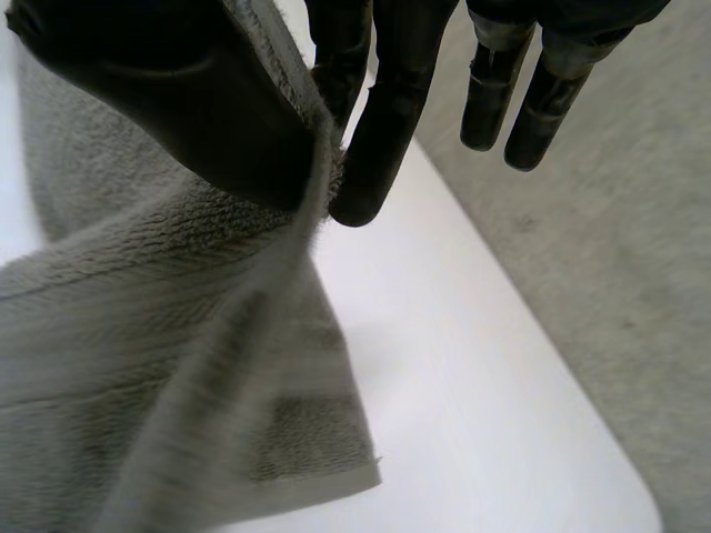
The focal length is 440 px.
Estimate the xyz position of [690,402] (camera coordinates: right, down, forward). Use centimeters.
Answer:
(44.5, 18.4, 56.9)

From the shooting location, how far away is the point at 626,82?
0.583 metres

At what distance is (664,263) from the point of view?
0.574 m

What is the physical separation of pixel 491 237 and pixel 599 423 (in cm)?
31.7

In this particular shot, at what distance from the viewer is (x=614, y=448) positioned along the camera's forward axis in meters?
0.615

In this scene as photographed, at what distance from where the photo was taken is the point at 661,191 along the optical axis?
57.0cm

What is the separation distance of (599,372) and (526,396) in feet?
0.591

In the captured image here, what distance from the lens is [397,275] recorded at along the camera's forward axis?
49.7 centimetres

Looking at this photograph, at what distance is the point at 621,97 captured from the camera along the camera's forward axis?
58.8 cm

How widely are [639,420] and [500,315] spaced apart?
0.245 m

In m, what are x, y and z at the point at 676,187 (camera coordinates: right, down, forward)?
(0.419, -0.098, 0.559)

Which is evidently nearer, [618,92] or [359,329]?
[359,329]

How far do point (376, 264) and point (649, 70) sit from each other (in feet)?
1.476

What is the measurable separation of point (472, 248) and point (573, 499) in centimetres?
35.2

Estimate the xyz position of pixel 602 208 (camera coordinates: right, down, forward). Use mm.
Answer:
(354, -77, 614)

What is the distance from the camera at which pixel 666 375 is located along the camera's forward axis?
0.584 metres

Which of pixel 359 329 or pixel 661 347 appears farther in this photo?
pixel 661 347

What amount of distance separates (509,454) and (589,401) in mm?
272

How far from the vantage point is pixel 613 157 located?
0.600 m

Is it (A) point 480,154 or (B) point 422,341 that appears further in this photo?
(A) point 480,154

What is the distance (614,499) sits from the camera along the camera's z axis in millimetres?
538
